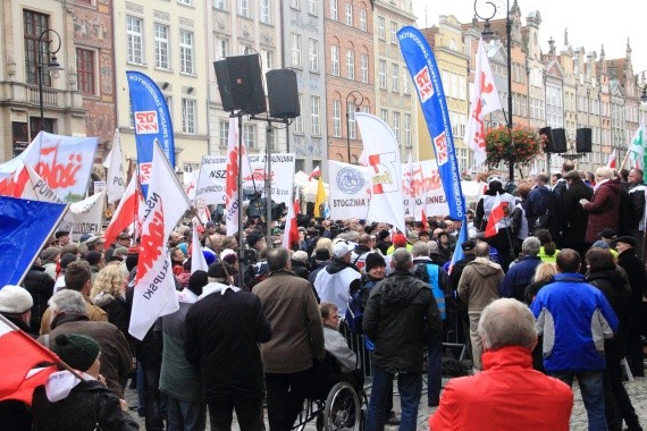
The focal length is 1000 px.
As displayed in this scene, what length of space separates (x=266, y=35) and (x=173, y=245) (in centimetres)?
3473

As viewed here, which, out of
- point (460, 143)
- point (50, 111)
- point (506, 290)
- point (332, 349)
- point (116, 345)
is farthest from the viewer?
point (460, 143)

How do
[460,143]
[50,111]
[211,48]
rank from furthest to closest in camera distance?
[460,143] > [211,48] > [50,111]

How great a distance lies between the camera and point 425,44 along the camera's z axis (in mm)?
11617

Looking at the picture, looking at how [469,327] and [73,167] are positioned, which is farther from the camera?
[73,167]

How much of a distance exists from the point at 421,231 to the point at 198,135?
27488 mm

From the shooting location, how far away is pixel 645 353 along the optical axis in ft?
40.8

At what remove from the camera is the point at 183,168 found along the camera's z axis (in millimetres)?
41313

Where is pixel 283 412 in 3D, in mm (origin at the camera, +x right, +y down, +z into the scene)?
(-329, 1609, 8178)

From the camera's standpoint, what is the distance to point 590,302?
7355 millimetres

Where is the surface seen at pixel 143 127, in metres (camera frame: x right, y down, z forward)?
(-2.62, -1.28, 14.58)

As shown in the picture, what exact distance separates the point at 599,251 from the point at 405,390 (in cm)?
218

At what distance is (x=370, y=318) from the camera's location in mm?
8159

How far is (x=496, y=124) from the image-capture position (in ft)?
231

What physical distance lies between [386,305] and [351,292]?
7.01ft

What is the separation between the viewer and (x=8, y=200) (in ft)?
21.6

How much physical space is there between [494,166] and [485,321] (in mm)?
22302

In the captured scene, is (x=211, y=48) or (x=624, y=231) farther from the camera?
(x=211, y=48)

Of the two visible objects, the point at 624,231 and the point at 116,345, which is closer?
the point at 116,345

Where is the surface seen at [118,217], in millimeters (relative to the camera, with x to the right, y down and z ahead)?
(-2920, 24, 14261)

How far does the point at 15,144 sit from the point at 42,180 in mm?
22181

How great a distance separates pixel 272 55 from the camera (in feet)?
159

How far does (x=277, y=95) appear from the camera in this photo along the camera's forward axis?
44.5 feet
